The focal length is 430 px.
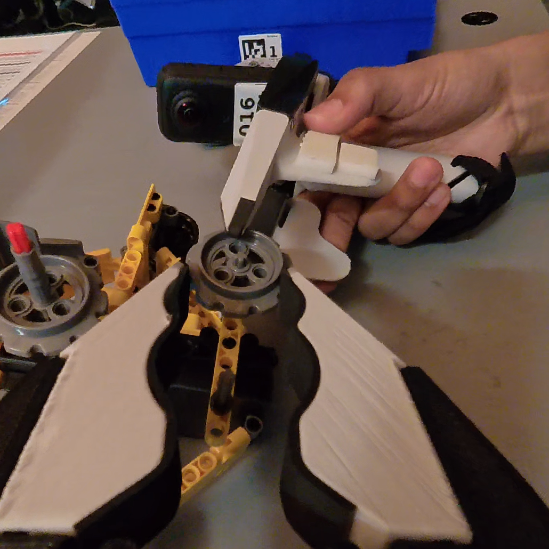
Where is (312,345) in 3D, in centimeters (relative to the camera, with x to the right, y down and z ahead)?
(0.8, 1.7, 10.0)

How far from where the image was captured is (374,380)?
9.1 centimetres

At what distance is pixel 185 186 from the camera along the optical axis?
0.35 m

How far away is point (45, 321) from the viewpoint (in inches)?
5.29

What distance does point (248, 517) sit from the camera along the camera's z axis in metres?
0.18

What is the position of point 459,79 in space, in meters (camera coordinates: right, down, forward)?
(0.094, -0.099, 0.247)

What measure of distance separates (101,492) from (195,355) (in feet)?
0.33

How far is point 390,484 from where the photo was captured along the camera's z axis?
0.224ft

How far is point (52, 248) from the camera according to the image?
157mm

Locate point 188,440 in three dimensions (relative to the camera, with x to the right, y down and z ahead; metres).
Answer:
(-0.043, 0.083, 0.200)

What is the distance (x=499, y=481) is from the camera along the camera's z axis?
0.232 ft

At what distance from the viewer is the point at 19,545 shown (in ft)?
0.18

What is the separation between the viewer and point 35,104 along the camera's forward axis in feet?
1.60
